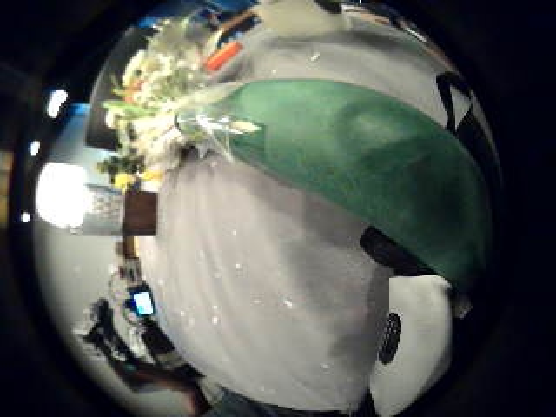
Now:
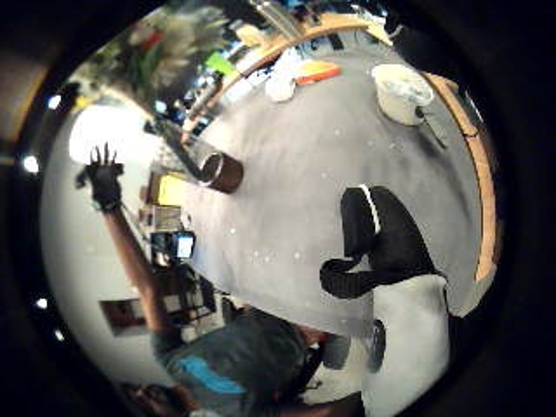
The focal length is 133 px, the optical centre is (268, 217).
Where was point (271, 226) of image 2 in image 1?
[180, 273]
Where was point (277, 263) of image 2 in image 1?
[201, 331]
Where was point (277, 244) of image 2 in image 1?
[191, 301]
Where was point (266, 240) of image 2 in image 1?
[182, 295]
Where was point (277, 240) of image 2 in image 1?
[189, 295]
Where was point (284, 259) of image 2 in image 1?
[205, 327]
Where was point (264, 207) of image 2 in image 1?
[171, 243]
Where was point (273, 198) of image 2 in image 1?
[174, 227]
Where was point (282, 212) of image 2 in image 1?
[183, 247]
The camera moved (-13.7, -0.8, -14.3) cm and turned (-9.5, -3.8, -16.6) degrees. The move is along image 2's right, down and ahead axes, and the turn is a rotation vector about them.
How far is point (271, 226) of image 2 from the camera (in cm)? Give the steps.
Match in image 1: (180, 273)
Lens distortion: too large to triangulate
Depth: about 32.2 cm
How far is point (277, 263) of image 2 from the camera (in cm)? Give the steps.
Match in image 1: (201, 331)
Lens distortion: too large to triangulate
Depth: about 30.2 cm
